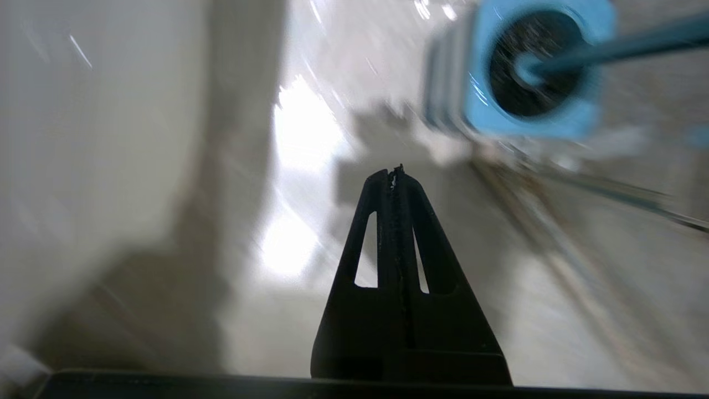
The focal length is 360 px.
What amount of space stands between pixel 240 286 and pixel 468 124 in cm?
31.6

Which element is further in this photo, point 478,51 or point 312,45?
point 312,45

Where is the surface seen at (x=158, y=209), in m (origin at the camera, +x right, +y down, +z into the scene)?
(-0.220, 0.012, 0.392)

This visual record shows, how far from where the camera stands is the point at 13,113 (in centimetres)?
36.0

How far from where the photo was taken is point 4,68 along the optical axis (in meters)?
0.349

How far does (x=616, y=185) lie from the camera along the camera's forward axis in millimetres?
396

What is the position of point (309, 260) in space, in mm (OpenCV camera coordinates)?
(-54, 71, 414)

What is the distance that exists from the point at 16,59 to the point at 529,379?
692 mm

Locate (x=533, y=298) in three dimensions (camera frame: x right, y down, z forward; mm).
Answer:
(225, 127, 449)

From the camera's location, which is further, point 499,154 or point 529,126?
point 499,154

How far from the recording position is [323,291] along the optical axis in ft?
1.402

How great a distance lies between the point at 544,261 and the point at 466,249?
0.331ft

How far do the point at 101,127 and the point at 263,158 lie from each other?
0.171 m

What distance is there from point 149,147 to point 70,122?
0.273 feet

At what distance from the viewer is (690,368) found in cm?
46.8

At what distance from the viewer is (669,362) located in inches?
18.22

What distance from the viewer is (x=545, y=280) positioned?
0.448 metres

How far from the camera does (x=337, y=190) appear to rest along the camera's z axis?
0.392m

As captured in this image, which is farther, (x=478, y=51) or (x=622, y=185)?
(x=622, y=185)

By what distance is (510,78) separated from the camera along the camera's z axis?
0.248 meters

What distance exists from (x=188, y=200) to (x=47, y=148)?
0.504 ft
